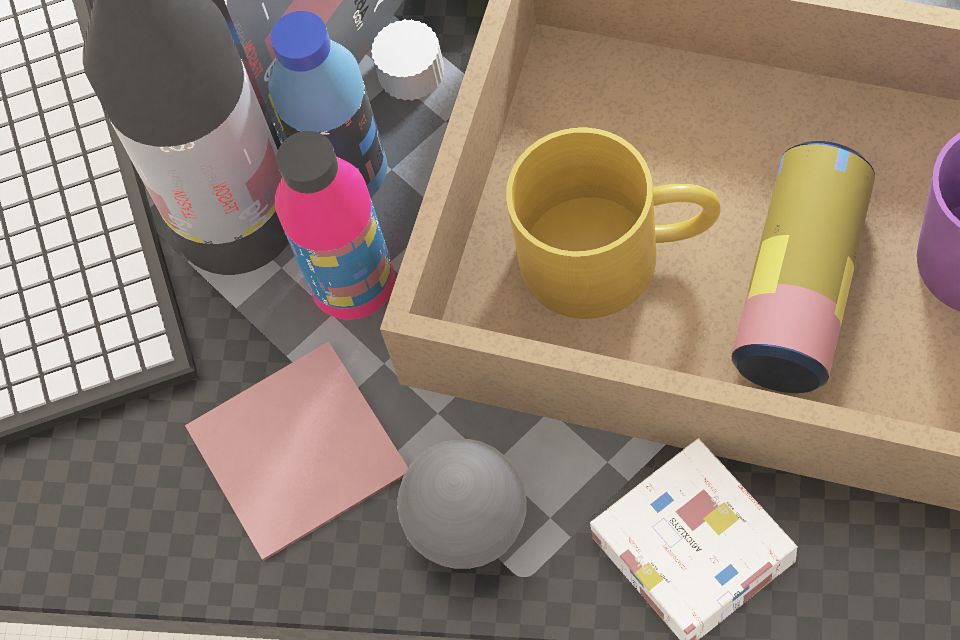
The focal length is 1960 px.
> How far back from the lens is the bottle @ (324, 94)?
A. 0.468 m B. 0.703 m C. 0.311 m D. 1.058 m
D
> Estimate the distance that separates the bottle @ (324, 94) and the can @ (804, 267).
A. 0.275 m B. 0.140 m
A
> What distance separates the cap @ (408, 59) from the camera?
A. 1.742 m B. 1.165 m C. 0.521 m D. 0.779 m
B
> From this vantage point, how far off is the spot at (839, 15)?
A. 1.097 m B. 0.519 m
A
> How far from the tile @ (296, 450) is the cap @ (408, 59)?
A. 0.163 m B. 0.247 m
B
